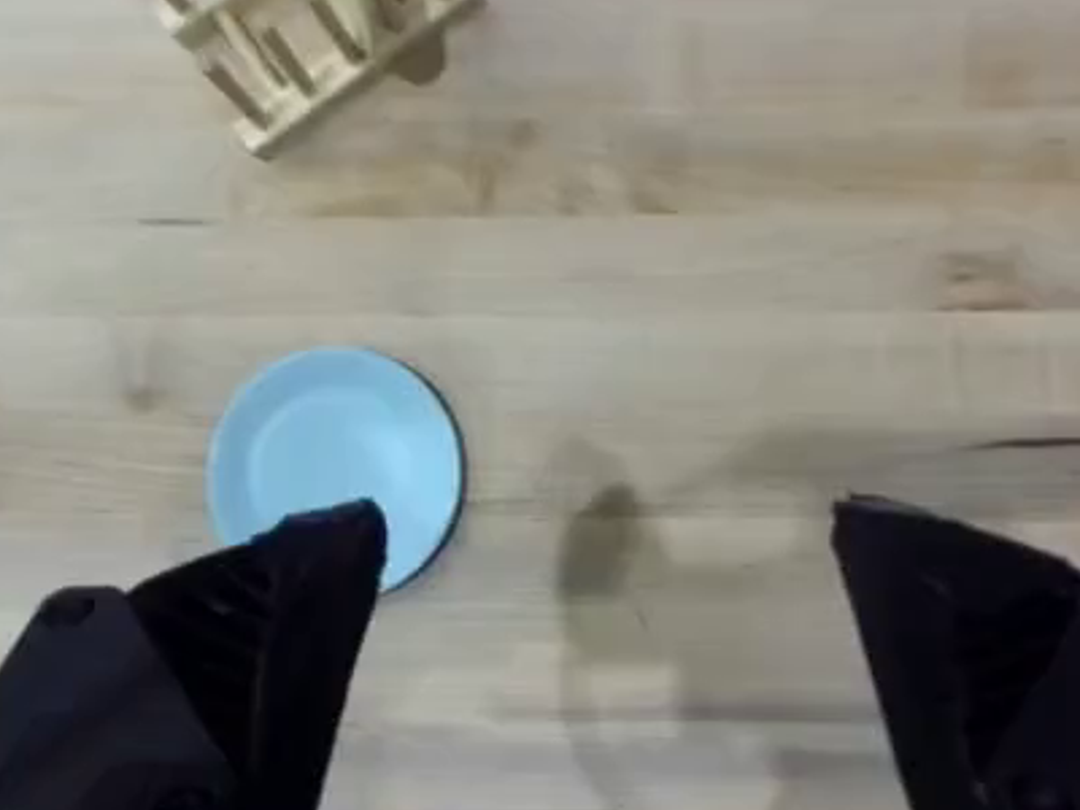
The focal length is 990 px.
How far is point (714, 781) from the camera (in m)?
0.427
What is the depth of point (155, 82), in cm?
46.8
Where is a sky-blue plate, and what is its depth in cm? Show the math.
Pixel: (336, 457)
Endpoints: (220, 423), (463, 496)
Apparent span = sqrt((463 - 220)^2 + (496 - 423)^2) = 254 px
Real span ≈ 11.6 cm
Distance from the camera = focal length * real span / apparent span = 990 * 11.6 / 254 = 45.2 cm
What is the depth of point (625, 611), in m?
0.434
